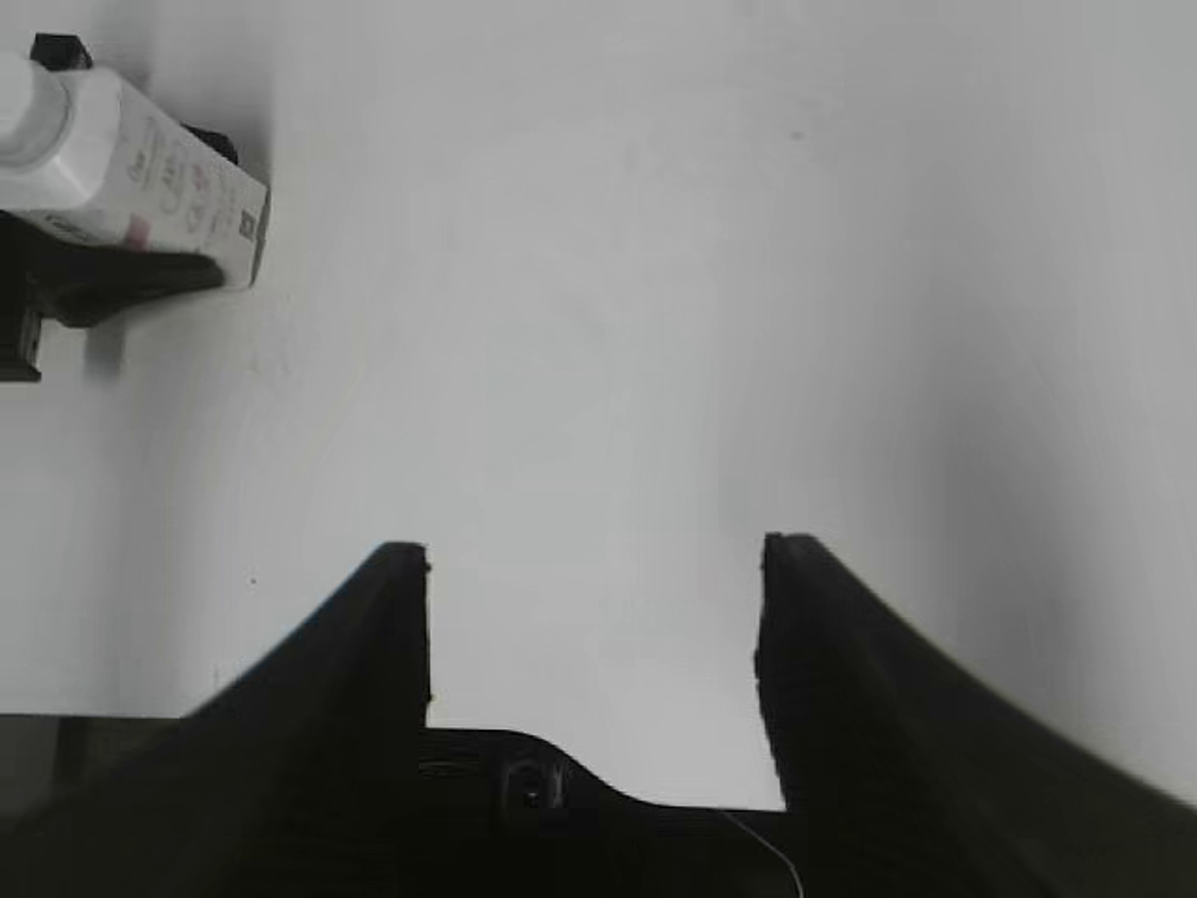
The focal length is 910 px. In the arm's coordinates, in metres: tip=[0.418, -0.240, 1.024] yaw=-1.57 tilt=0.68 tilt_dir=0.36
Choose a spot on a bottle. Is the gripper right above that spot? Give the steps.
Bottle: at (141, 173)
Spot straight below the gripper: (753, 603)
Offset right in the image ≈ -0.218 m
Offset up in the image ≈ 0.162 m
Image right, in the arm's axes = (cos(yaw), sin(yaw)) = (cos(-1.57), sin(-1.57)) = (0.001, -1.000)
Image up, in the arm's axes = (-sin(yaw), cos(yaw)) = (1.000, 0.001)
Move = offset right · image right + offset up · image up = -0.218 · (0.001, -1.000) + 0.162 · (1.000, 0.001) = (0.162, 0.218) m
New position = tip + move = (0.418, -0.240) + (0.162, 0.218) = (0.580, -0.022) m
Distance to move = √(0.162² + 0.218²) = 0.272 m
Lined up (within 0.02 m)? 0.272 ≥ 0.02, so no
